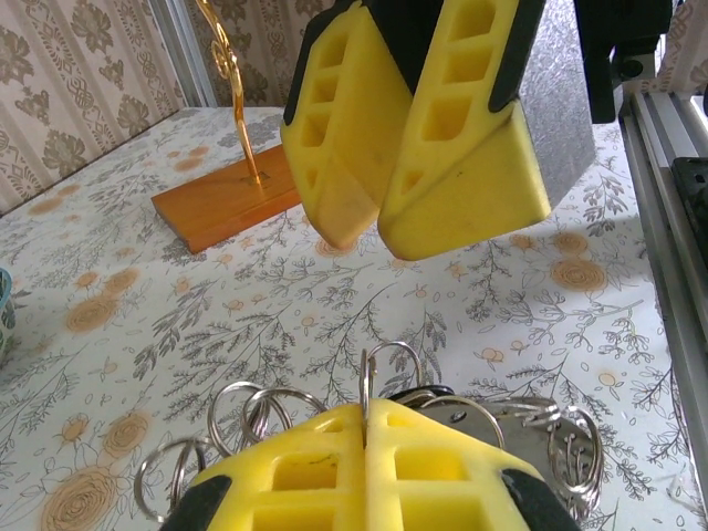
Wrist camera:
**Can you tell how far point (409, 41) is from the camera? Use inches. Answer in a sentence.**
Point (409, 41) sits 5.0 in from the camera.

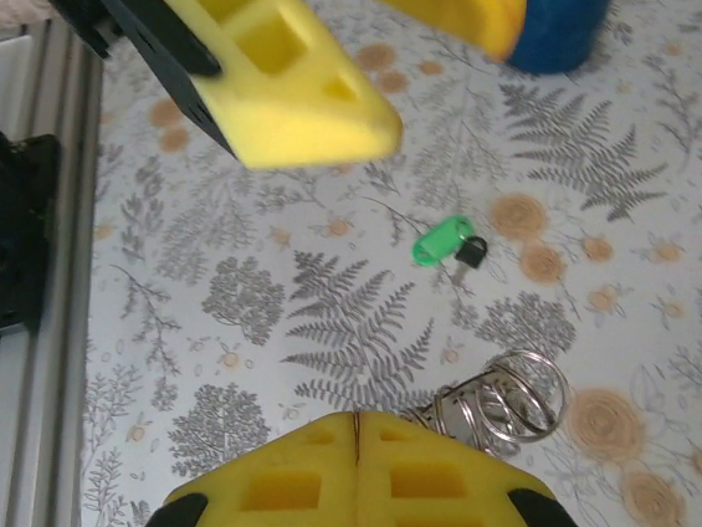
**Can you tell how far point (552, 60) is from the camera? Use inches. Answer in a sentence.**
Point (552, 60) sits 15.6 in from the camera.

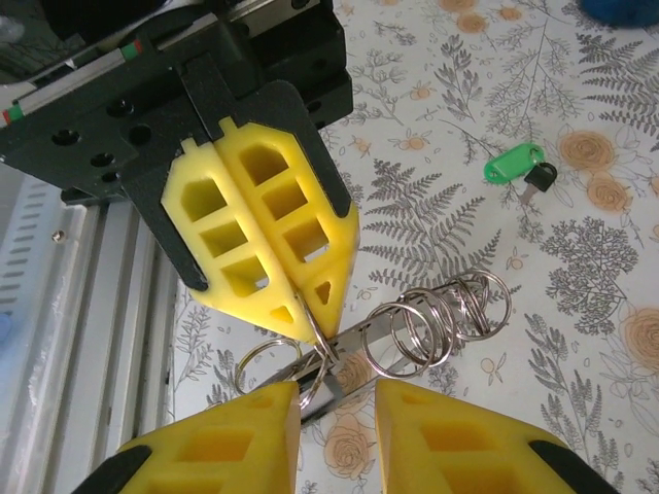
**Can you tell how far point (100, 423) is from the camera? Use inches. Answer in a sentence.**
Point (100, 423) sits 10.2 in from the camera.

